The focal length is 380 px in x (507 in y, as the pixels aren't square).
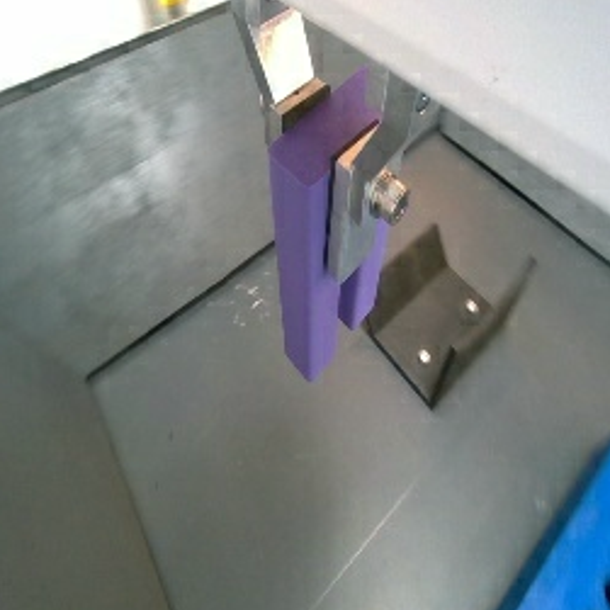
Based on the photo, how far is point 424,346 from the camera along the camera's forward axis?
1.260 ft

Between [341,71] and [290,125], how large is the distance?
0.41 metres

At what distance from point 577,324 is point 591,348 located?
0.02 m

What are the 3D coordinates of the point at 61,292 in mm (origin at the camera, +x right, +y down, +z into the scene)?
(-232, -9, 355)

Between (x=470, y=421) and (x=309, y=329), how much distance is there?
0.818ft

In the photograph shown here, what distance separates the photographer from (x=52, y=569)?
236mm

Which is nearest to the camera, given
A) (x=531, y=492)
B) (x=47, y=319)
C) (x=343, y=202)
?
(x=343, y=202)

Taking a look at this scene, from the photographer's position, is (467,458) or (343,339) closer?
(467,458)

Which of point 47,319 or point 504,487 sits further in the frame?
point 47,319

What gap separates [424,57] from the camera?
73 millimetres

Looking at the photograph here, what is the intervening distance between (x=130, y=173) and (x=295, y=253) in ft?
1.01

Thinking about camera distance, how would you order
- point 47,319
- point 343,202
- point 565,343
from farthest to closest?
point 565,343
point 47,319
point 343,202

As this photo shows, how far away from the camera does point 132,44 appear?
394mm

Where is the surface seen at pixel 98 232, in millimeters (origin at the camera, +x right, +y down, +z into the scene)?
(-204, -54, 369)

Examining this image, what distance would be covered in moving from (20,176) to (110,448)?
20.5 centimetres

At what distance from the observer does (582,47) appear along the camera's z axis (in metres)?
0.06

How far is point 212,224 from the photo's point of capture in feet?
1.37

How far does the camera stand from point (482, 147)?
1.741ft

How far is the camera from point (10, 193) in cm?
33.8

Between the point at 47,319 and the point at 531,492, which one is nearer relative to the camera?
the point at 531,492

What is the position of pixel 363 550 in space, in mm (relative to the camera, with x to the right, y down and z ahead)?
(46, 146, 300)

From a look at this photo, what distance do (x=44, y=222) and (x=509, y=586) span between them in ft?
1.51

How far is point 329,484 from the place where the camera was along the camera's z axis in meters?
0.33
